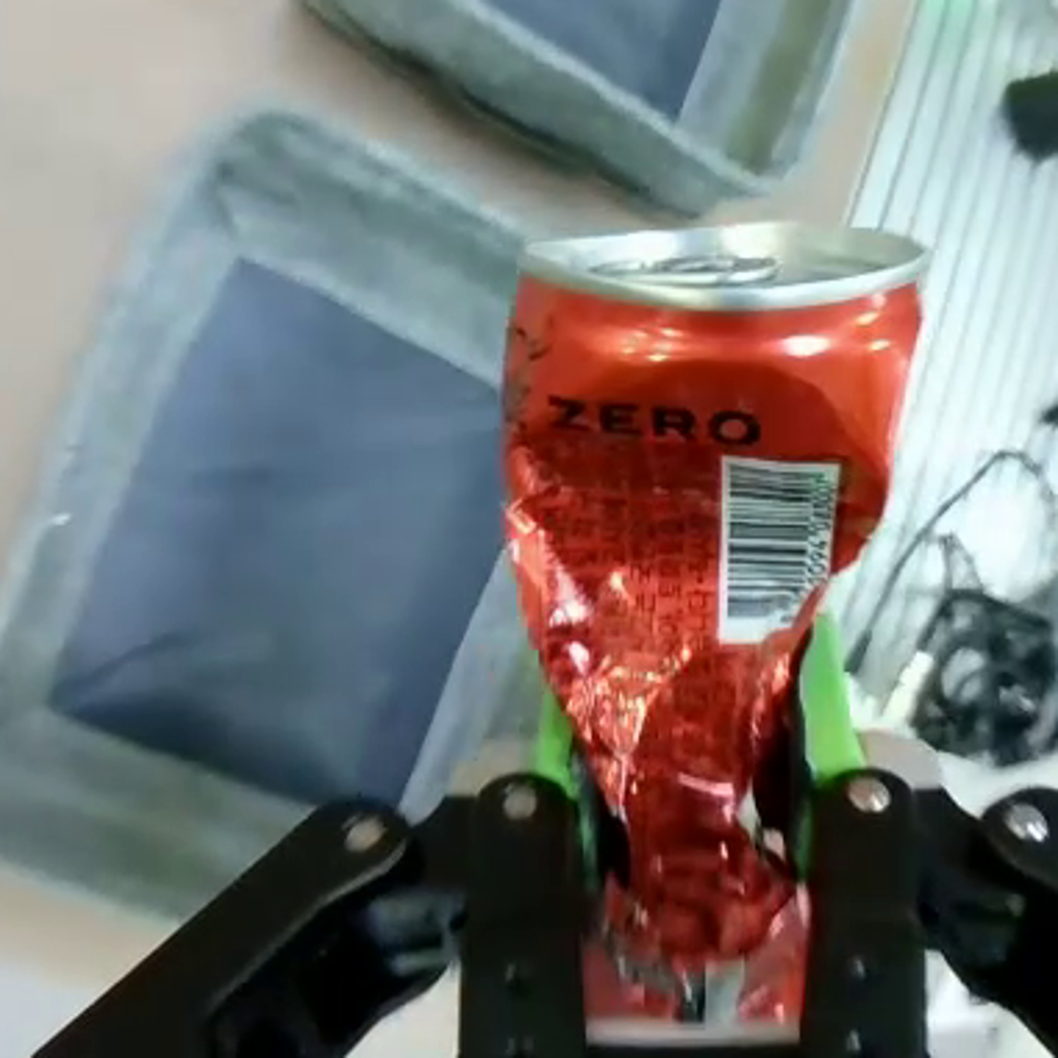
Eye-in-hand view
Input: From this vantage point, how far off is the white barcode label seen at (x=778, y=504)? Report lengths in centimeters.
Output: about 11.3 centimeters
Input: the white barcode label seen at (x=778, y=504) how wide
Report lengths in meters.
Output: about 0.012 meters
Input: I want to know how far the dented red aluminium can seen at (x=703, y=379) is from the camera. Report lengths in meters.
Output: about 0.108 meters
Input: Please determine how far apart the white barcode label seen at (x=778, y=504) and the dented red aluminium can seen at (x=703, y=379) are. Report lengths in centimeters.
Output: about 1.7 centimeters
